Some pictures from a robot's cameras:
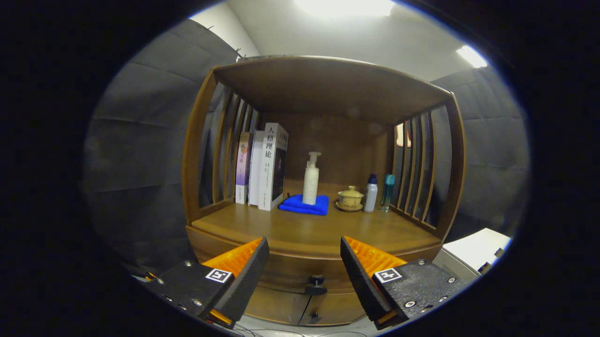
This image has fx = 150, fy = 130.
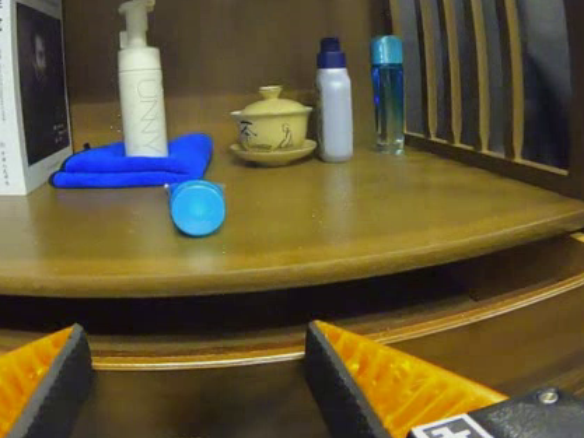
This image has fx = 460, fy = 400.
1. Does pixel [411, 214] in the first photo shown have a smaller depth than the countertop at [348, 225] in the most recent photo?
no
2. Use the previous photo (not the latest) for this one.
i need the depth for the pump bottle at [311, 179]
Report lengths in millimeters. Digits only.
453
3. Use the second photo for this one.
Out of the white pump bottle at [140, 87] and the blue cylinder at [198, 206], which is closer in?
blue cylinder
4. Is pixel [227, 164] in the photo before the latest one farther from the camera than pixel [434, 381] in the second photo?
yes
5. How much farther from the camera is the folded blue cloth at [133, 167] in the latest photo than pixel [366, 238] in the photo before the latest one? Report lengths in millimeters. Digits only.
114
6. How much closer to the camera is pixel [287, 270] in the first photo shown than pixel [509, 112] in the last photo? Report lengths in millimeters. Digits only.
124
